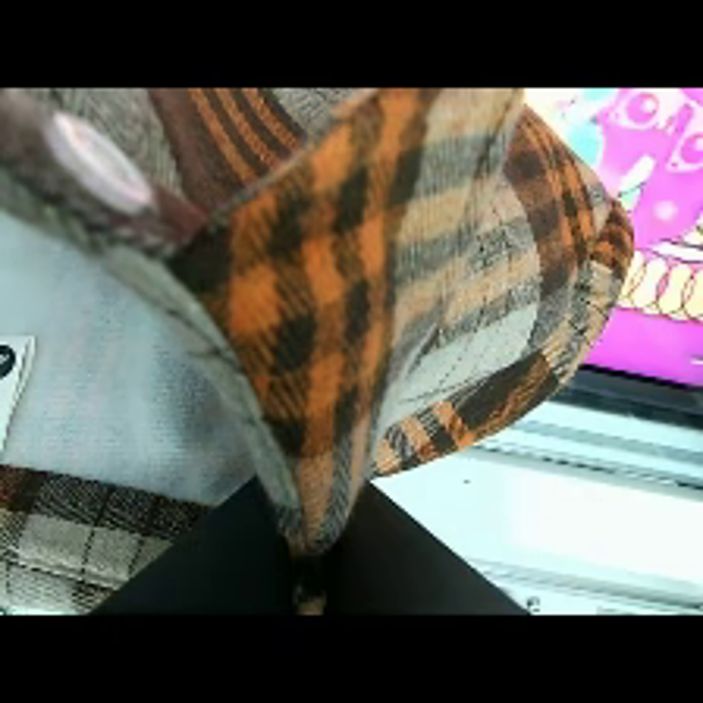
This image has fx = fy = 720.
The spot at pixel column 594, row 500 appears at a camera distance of 0.453 meters.
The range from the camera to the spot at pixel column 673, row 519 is 0.456 meters.
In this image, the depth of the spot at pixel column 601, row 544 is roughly 0.465 meters.
